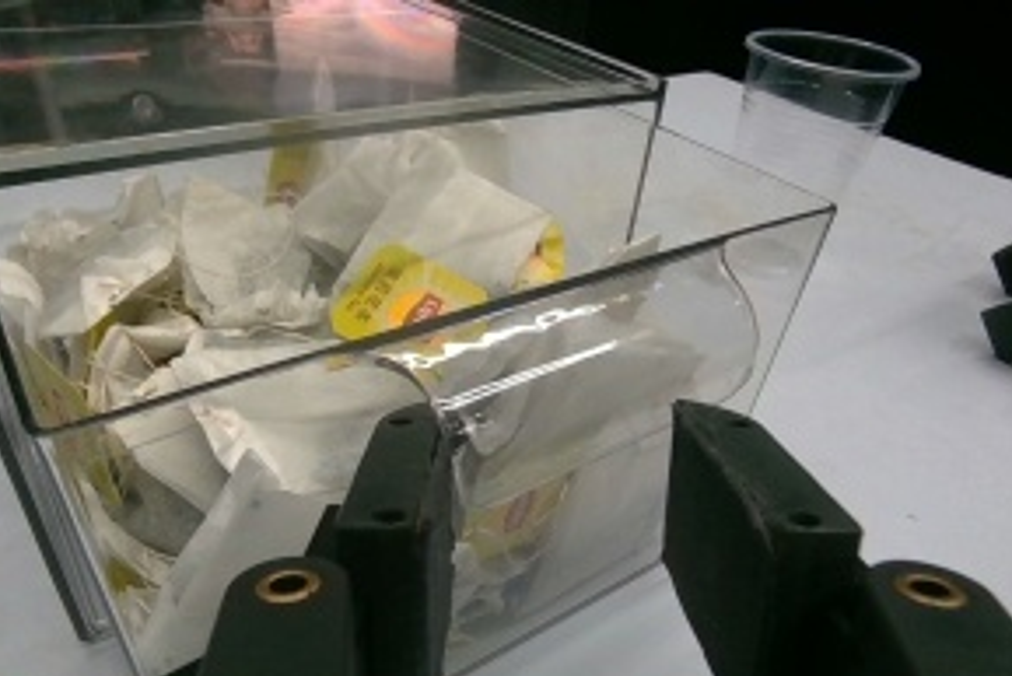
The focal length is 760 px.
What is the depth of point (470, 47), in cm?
23.5
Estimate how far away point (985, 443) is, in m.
0.270
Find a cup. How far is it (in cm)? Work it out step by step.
Pixel: (817, 106)
Edge pixels: (746, 74), (881, 132)
Apparent span = sqrt((881 - 746)**2 + (132 - 74)**2) = 147 px
Actual span ~ 6.1 cm
Depth = focal length * actual span / apparent span = 760 * 6.1 / 147 = 31.5 cm
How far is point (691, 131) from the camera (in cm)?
52.8
